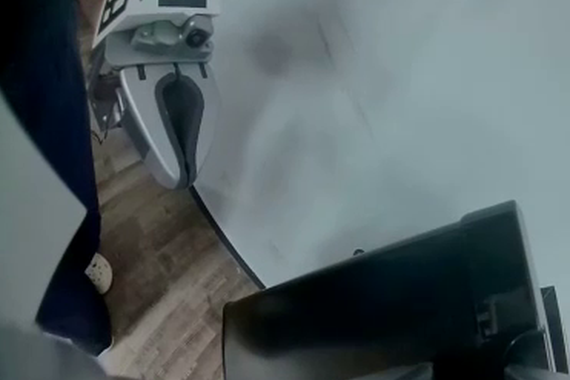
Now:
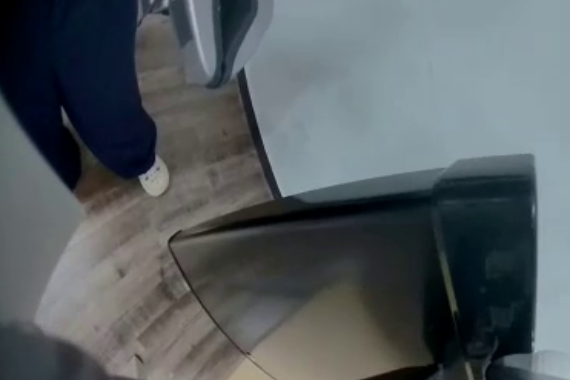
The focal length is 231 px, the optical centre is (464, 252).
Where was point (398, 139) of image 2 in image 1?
[323, 159]
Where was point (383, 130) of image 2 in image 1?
[303, 153]
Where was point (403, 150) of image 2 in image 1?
[333, 171]
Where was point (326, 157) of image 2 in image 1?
[262, 207]
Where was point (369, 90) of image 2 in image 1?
[274, 109]
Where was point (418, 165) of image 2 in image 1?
[358, 185]
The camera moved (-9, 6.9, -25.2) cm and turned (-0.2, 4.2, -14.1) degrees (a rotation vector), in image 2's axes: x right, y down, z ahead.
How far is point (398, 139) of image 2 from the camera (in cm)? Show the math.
Match in image 1: (323, 159)
Lens distortion: too large to triangulate
Estimated depth: about 71.8 cm
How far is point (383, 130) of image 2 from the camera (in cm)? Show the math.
Match in image 1: (303, 153)
Lens distortion: too large to triangulate
Estimated depth: about 71.1 cm
